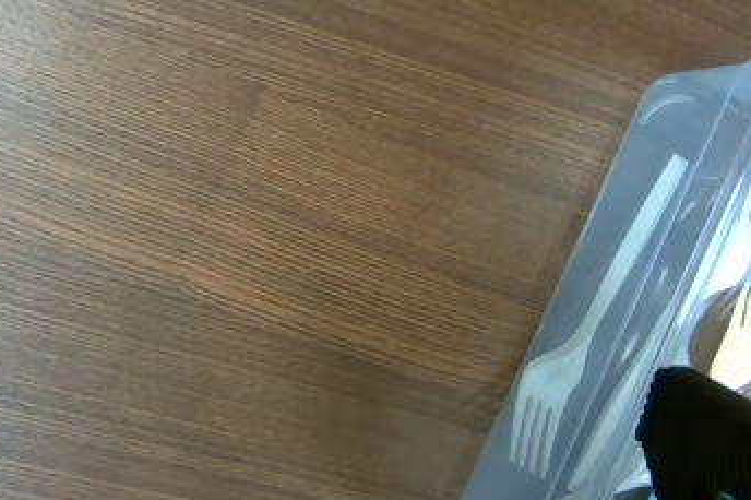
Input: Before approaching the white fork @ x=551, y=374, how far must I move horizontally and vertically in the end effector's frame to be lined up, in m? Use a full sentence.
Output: In the gripper's frame, pointing the fingers straight at the white fork @ x=551, y=374 calls for a shift of 0.114 m right and 0.179 m down.
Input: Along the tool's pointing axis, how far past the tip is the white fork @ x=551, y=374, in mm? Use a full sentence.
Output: The approach-axis offset between the TCP and the white fork @ x=551, y=374 is 193 mm.
